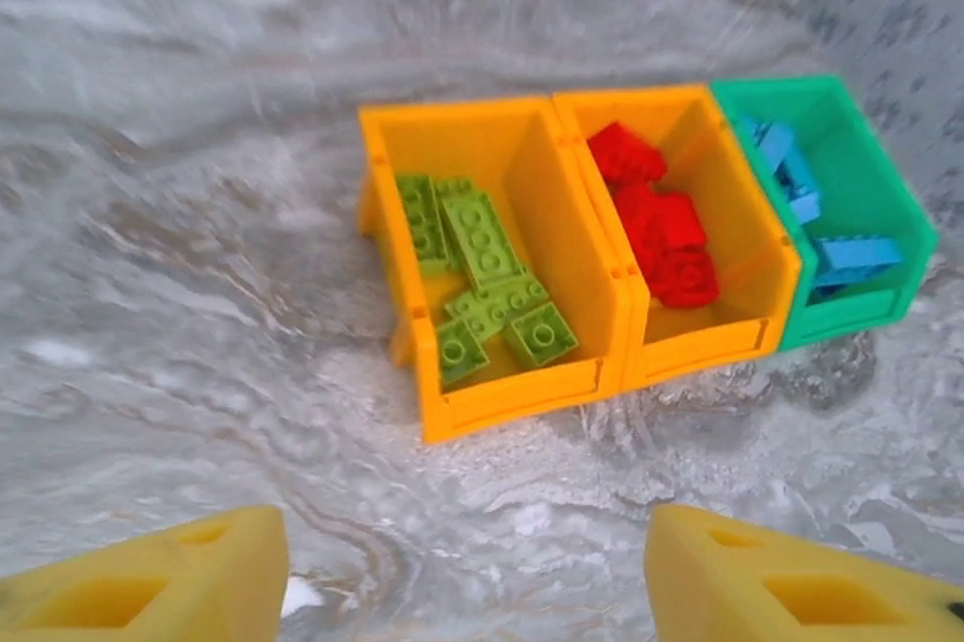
i need the depth for the green brick near column 539, row 337
[cm] Digits only.
Answer:
38.6
Sideways move to line up with the green brick near column 539, row 337, please. [cm] Digits only. Use signs: + is right.
Answer:
4.6
